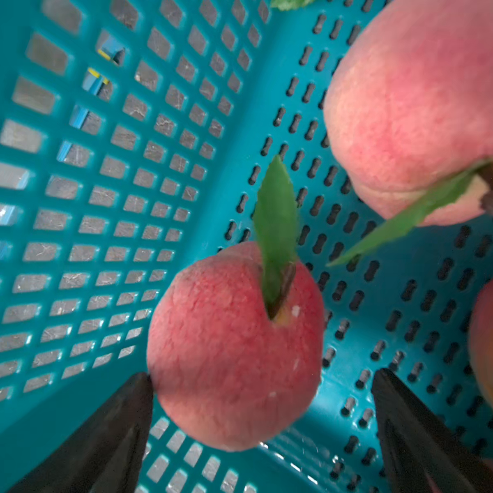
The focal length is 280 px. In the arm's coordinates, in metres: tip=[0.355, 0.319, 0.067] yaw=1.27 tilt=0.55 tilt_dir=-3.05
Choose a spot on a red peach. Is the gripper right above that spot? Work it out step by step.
Red peach: pixel (235, 365)
Spot straight below the gripper: (262, 396)
Error right in the picture ≈ -0.005 m
Error up in the picture ≈ 0.014 m
Picture right, in the arm's axes = (cos(yaw), sin(yaw)) = (cos(1.27), sin(1.27)) = (0.296, 0.955)
Picture up, in the arm's axes = (-sin(yaw), cos(yaw)) = (-0.955, 0.296)
Move = error right × picture right + error up × picture up = -0.005 × (0.296, 0.955) + 0.014 × (-0.955, 0.296) = (-0.015, -0.001) m
New position = tip + move = (0.355, 0.319) + (-0.015, -0.001) = (0.340, 0.318) m
Length of the move = √((-0.015)² + (-0.001)²) = 0.015 m
Lined up (within 0.02 m)? 0.015 < 0.02, so yes
